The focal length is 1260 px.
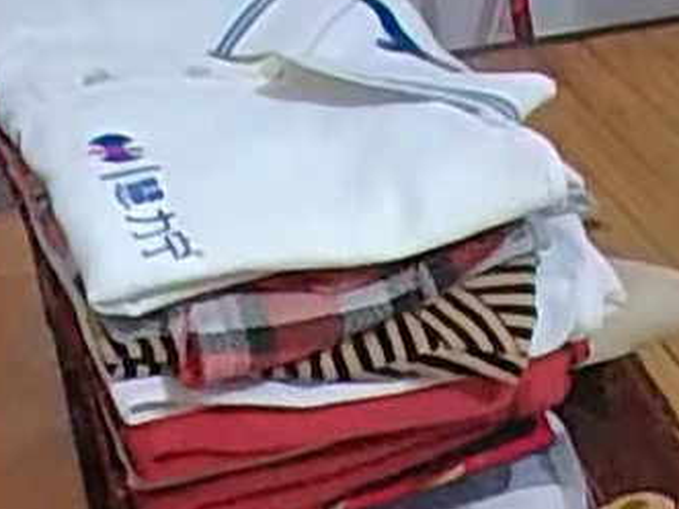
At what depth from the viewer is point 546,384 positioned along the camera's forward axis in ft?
1.879

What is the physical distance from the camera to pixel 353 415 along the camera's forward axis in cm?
53.4

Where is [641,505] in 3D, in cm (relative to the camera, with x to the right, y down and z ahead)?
(15.7, 13.1, 65.8)

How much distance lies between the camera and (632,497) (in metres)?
0.661

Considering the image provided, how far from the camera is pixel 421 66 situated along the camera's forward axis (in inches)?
24.62

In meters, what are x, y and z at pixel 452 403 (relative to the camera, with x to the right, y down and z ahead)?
(0.048, 0.064, 0.539)

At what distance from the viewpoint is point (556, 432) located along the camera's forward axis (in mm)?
623

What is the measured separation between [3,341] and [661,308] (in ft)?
2.842

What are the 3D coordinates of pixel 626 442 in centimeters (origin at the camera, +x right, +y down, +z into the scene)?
(15.0, 9.8, 66.0)

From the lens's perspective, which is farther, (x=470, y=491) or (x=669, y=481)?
(x=669, y=481)

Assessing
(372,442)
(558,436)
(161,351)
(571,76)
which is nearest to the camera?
(161,351)

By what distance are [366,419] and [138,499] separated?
10.6 centimetres

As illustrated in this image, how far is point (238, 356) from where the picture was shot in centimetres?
48.0

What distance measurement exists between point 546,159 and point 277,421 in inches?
6.21

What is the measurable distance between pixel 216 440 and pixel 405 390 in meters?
0.082

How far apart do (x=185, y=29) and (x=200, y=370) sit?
0.232 meters

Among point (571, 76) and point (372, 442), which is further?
point (571, 76)

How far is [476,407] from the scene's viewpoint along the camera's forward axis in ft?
1.785

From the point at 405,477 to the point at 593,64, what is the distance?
1.770 ft

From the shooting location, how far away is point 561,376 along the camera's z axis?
583 millimetres

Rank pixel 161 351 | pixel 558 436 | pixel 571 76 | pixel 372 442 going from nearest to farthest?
pixel 161 351 < pixel 372 442 < pixel 558 436 < pixel 571 76

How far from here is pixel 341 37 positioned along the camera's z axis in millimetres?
649
